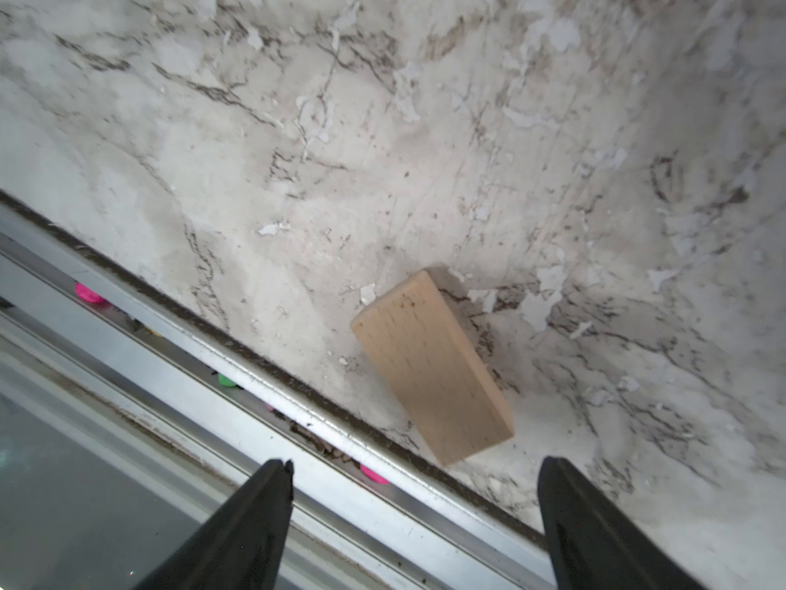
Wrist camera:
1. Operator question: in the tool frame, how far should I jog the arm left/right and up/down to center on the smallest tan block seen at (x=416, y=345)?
2 mm to the right and 27 mm up
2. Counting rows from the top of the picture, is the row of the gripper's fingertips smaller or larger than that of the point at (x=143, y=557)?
smaller
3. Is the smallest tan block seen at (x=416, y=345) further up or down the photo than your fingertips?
up
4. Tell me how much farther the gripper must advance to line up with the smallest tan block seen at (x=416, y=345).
~25 mm
